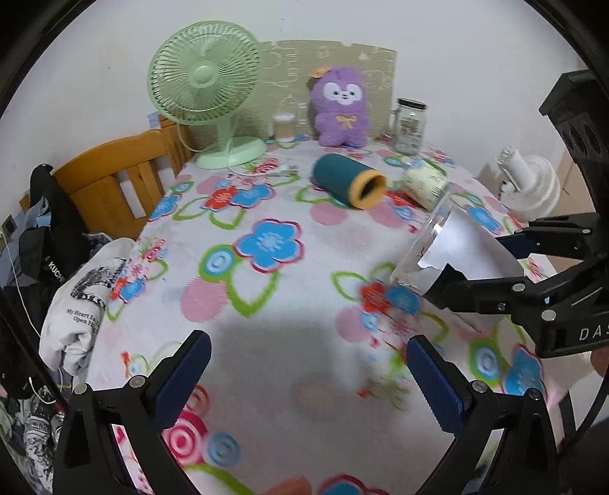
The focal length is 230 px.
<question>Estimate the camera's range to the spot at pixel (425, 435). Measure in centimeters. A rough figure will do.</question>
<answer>~13 centimeters</answer>
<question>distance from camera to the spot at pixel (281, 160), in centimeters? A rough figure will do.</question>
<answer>~46 centimeters</answer>
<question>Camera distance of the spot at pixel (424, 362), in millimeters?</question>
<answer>~88 millimeters</answer>
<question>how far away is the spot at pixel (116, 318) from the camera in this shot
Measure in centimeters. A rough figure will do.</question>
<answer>~21 centimeters</answer>
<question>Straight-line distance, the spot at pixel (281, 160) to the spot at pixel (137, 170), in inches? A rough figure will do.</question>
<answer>~18 inches</answer>
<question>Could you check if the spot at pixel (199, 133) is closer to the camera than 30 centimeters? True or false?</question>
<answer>False</answer>
